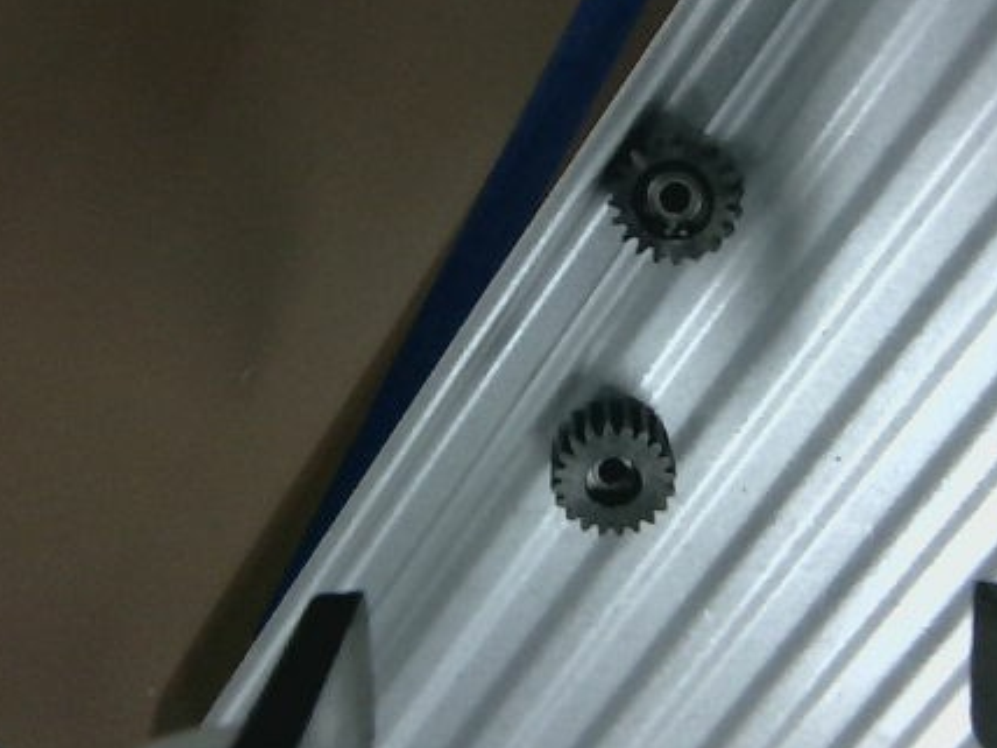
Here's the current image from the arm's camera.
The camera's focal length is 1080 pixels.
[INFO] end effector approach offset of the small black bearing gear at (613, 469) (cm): 3
